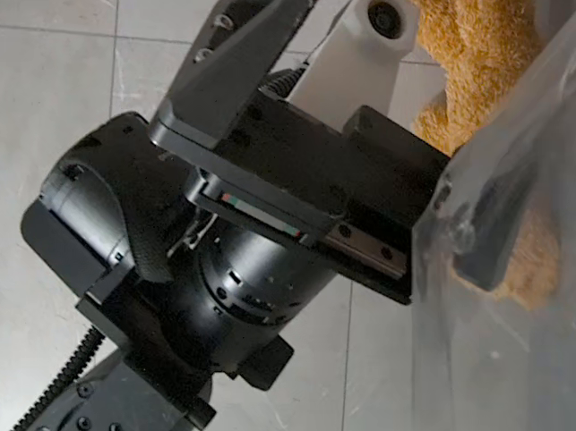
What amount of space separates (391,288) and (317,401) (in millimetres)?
421

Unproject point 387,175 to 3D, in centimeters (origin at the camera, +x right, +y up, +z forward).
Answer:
(4.3, 1.6, 25.2)

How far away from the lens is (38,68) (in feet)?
2.181

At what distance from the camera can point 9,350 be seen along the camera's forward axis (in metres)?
0.698

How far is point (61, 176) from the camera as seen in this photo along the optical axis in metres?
0.292

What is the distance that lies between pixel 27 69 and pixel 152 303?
1.472 feet

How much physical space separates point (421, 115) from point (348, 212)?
0.359 m

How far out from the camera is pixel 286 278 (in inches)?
10.12

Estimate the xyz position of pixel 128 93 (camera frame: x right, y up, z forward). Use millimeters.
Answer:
(-148, 116, 649)

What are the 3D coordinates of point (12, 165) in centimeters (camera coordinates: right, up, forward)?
(-25.4, 5.0, 68.0)

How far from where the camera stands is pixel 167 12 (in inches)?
24.91

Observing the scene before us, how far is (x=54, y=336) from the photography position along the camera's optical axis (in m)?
0.687

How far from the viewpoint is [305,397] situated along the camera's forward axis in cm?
64.3

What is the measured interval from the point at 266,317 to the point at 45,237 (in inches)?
3.97

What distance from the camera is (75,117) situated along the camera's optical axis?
0.662 m

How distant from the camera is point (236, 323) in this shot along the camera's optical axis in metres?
0.282
